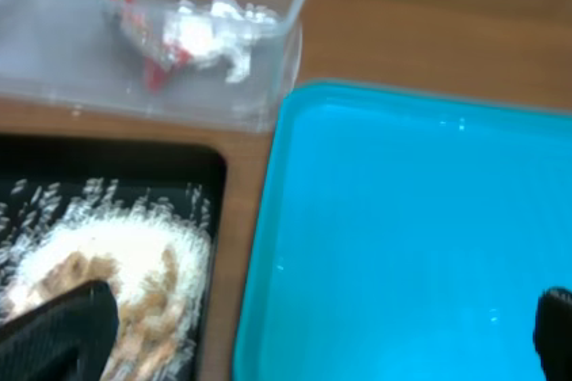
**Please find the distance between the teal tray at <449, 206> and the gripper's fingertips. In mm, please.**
Looks like 276 millimeters.

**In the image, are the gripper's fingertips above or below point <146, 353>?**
The gripper's fingertips appear above point <146, 353> in the image.

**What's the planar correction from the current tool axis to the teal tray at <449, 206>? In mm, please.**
Move the gripper 98 millimeters to the right and 124 millimeters down.

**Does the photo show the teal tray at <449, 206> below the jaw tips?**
No.

